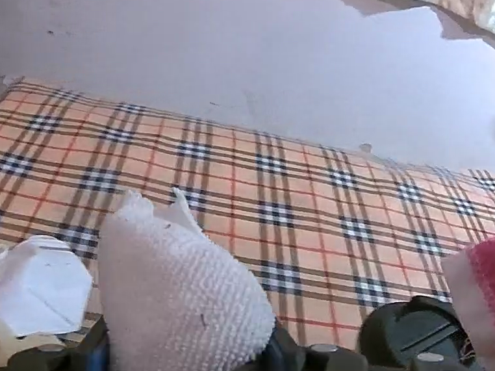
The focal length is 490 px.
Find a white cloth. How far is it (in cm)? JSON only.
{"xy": [187, 316], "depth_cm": 11.8}
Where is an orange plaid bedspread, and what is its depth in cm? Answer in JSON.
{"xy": [338, 233], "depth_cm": 51.8}
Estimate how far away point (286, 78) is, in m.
1.05
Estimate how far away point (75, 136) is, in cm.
58.1
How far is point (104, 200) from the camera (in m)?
0.50
